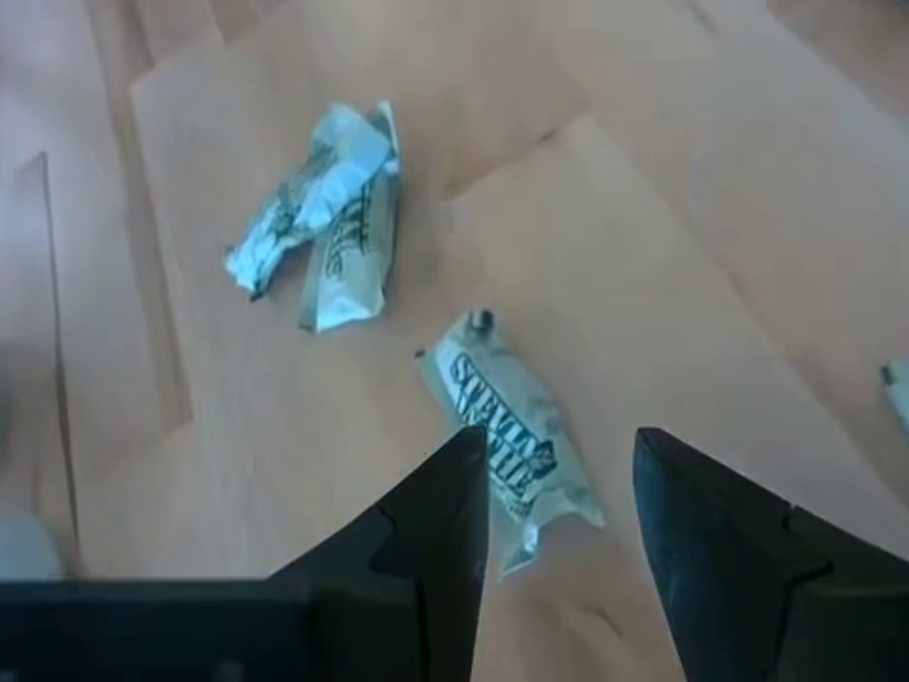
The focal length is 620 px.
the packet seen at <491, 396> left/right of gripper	left
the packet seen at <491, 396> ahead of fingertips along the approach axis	1.4 cm
